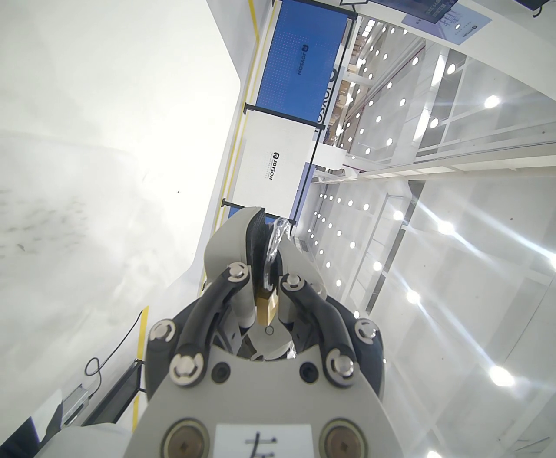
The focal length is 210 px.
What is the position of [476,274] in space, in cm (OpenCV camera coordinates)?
(347.1, 75.9, 329.6)

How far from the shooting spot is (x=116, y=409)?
1616mm

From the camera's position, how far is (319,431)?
48mm

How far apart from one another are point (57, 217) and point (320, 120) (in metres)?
3.476

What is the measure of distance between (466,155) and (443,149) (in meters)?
0.658

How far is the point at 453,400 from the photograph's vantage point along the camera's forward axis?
10.205ft

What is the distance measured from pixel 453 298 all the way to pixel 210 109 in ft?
15.828

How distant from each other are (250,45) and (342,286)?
5872 millimetres

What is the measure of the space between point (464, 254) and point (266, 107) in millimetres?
4218

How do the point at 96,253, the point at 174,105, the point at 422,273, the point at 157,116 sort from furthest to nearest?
the point at 422,273, the point at 174,105, the point at 157,116, the point at 96,253

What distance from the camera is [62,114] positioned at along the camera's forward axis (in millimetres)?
169

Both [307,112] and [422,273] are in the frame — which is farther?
[422,273]

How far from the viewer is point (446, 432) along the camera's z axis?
3.034 meters

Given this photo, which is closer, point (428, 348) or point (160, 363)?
point (160, 363)

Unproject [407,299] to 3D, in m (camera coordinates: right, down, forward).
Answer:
(2.889, 1.470, 4.305)

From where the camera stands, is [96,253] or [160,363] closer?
[160,363]

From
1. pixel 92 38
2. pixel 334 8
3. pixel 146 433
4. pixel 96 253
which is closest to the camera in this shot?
pixel 146 433

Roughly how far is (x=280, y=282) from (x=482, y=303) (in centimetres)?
473.1

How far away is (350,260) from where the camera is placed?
19.722 feet

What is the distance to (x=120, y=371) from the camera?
171.2 cm

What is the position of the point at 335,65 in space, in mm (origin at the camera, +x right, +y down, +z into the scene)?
(975, -2470, 3010)

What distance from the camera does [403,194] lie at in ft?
15.762

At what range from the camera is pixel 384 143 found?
5.288m
